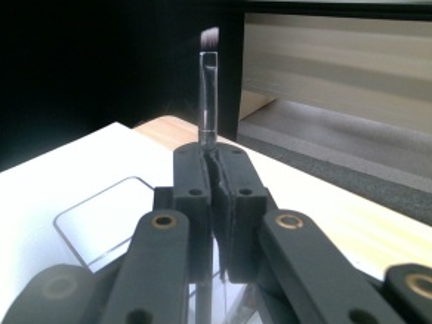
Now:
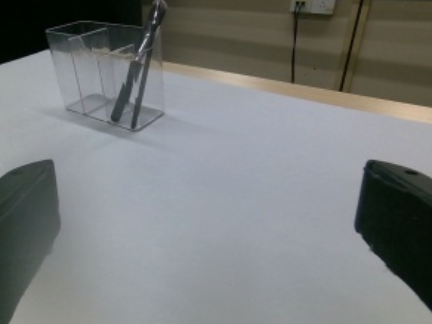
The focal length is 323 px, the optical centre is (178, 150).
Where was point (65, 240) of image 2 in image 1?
out of view
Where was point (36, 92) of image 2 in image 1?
hidden
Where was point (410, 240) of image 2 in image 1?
on the gripper
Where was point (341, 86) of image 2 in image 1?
out of view
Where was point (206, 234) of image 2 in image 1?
out of view
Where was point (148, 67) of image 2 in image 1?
out of view
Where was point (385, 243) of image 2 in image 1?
on the gripper
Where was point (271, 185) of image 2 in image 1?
out of view
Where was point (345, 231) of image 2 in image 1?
out of view
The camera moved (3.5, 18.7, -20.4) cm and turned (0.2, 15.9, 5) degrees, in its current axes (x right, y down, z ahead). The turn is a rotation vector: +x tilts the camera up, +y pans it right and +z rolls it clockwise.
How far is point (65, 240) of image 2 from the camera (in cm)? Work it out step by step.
In image 1: out of view, so can't triangulate
Depth by eye ≈ 23.2 cm
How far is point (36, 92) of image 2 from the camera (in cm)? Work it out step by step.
In image 1: hidden, so can't triangulate
Depth by eye ≈ 47.7 cm
